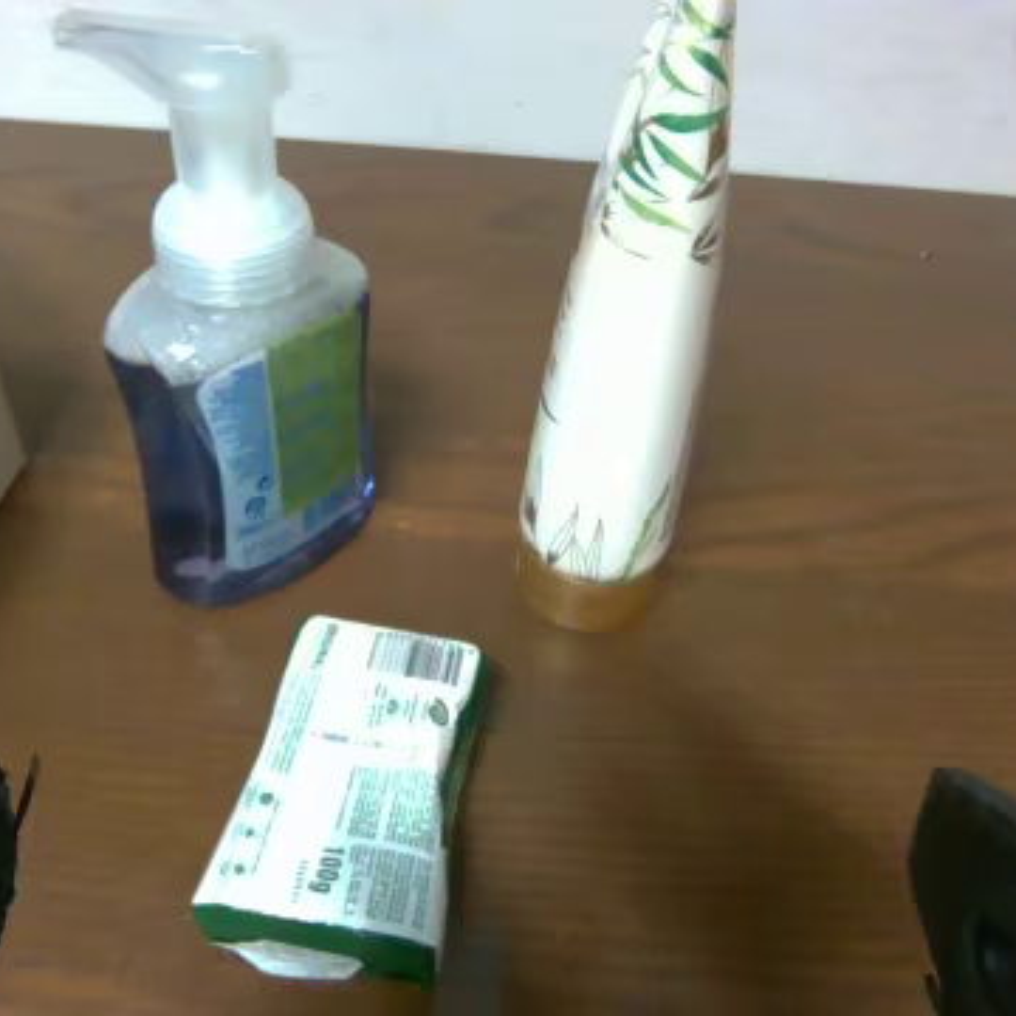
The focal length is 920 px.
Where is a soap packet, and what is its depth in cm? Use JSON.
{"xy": [317, 901], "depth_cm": 19.9}
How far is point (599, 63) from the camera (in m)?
0.544
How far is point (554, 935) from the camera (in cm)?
22.6
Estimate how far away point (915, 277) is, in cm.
48.3
